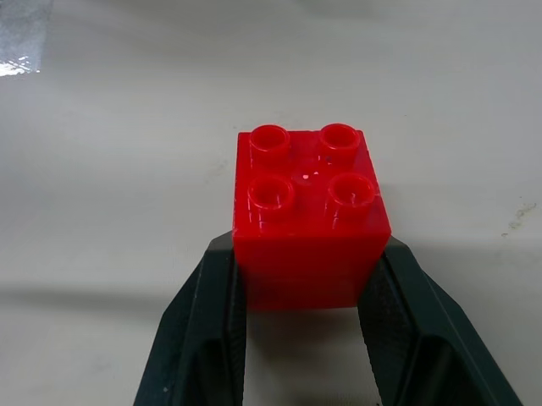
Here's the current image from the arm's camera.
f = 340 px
**Question:** Which one is more in the foreground, the spot at (398, 265) or the spot at (187, 207)? Answer in a sentence.
**Answer:** It's the spot at (398, 265).

**Question:** Which one is more in the foreground, the spot at (374, 306) or the spot at (520, 245)? Answer in a sentence.
**Answer:** It's the spot at (374, 306).

**Question:** Which one is more in the foreground, the spot at (412, 296) or the spot at (515, 272)? Answer in a sentence.
**Answer:** It's the spot at (412, 296).

